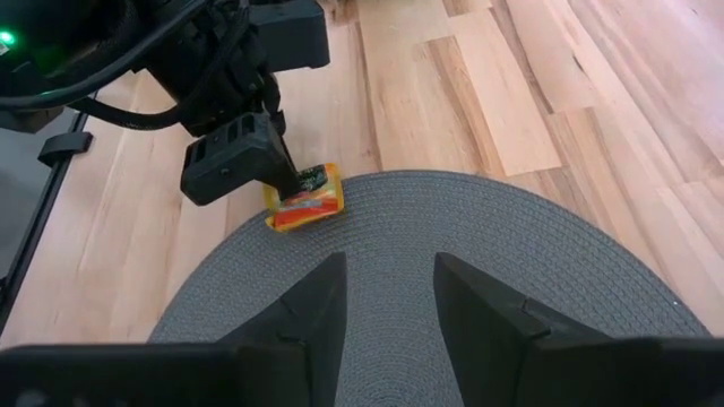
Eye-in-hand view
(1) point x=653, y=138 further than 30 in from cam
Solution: no
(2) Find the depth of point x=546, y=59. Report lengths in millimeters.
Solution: 328
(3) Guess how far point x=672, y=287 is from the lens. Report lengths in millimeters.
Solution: 218
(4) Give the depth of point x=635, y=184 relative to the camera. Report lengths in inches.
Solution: 10.0
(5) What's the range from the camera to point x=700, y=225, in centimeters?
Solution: 23.2
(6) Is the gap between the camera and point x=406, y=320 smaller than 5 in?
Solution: no
